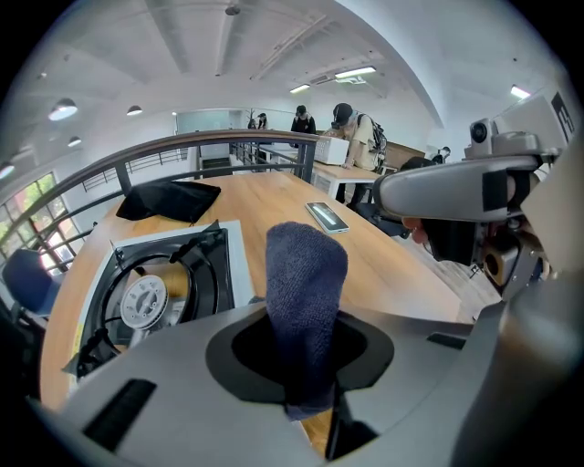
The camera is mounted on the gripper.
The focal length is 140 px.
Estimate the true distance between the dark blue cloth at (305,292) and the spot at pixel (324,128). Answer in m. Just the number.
5.865

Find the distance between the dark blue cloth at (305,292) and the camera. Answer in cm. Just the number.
7.1

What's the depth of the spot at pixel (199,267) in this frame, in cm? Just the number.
14.3

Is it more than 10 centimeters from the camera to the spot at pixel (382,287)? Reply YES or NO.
YES

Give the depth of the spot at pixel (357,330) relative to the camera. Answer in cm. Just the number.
6.0

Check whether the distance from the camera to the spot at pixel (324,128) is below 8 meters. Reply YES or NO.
YES

